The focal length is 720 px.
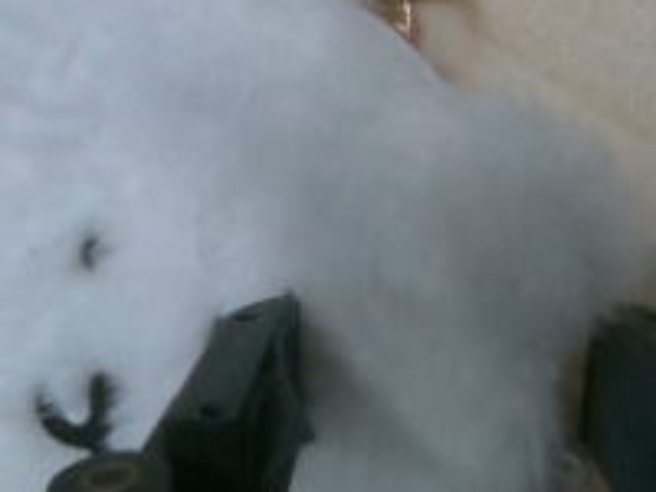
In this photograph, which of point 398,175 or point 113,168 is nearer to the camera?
point 398,175

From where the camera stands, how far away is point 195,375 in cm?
8.3

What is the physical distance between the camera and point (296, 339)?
11.0 cm

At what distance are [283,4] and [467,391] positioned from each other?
74 millimetres

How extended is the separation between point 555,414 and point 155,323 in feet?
0.227

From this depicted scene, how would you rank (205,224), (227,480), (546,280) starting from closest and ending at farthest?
(227,480) → (546,280) → (205,224)

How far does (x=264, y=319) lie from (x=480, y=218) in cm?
3.4

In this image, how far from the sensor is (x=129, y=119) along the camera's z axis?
12.8cm

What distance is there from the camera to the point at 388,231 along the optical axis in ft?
0.344

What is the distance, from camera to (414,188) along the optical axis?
0.337 feet

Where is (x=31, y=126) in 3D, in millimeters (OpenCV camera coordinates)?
(-53, -21, 135)

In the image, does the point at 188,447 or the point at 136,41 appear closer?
the point at 188,447

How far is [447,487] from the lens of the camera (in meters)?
0.103

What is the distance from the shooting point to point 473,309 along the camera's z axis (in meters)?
0.102

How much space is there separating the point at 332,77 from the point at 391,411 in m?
0.052

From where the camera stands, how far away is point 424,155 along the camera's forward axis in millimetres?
103

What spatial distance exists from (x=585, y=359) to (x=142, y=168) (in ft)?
0.267

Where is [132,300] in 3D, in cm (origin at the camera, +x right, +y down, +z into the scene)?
(-3.4, 1.0, 12.8)

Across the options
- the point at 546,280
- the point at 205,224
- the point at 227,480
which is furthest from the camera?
the point at 205,224

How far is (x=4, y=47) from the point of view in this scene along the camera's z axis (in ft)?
0.443

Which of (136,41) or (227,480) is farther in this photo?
(136,41)

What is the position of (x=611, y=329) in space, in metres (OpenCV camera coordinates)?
(0.039, 0.011, 0.095)
